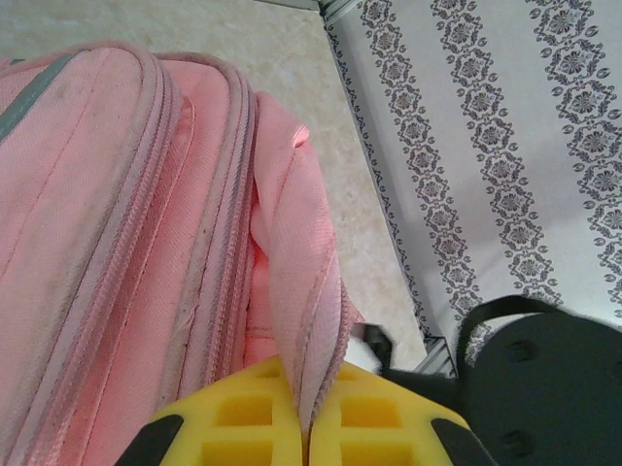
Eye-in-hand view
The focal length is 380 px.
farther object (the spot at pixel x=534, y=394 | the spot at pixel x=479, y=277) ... the spot at pixel x=479, y=277
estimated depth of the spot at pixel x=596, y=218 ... 57.3 cm
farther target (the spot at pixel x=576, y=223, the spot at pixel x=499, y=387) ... the spot at pixel x=576, y=223
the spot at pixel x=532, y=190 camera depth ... 62.3 cm
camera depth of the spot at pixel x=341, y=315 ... 7.2 cm
